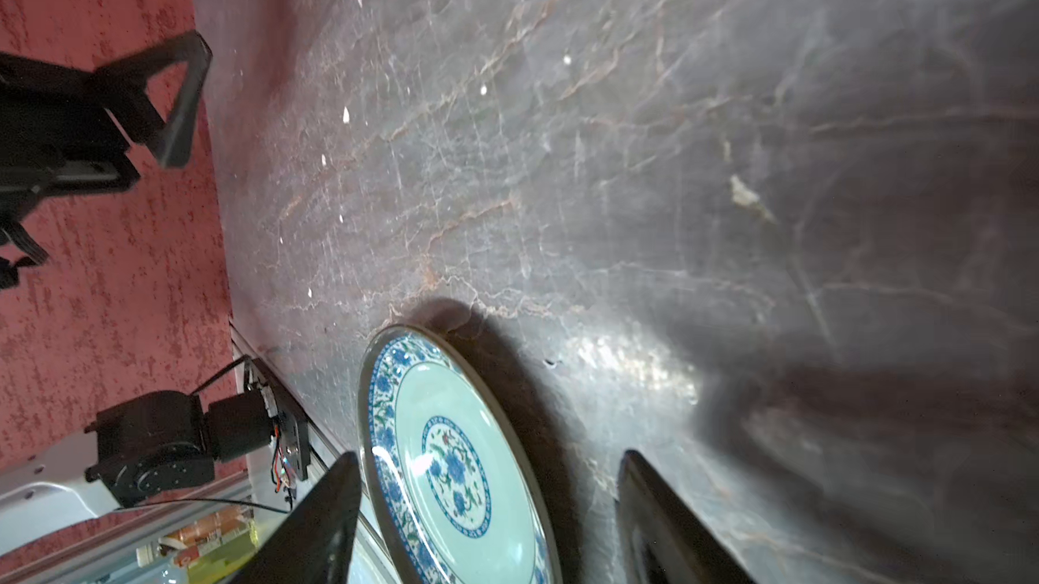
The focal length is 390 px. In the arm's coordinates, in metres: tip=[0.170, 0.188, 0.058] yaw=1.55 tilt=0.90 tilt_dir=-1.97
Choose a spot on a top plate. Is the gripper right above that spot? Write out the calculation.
Top plate: pixel (445, 463)
Spot straight below the gripper: (600, 407)
Offset right in the image ≈ -0.083 m
Offset up in the image ≈ -0.062 m
Image right, in the arm's axes = (cos(yaw), sin(yaw)) = (cos(1.55), sin(1.55)) = (0.021, 1.000)
Image up, in the arm's axes = (-sin(yaw), cos(yaw)) = (-1.000, 0.021)
Move = offset right × image right + offset up × image up = -0.083 × (0.021, 1.000) + (-0.062) × (-1.000, 0.021) = (0.060, -0.084) m
New position = tip + move = (0.170, 0.188) + (0.060, -0.084) = (0.230, 0.104) m
Distance to move = √(0.060² + (-0.084)²) = 0.103 m
Lined up (within 0.02 m)? 0.103 ≥ 0.02, so no
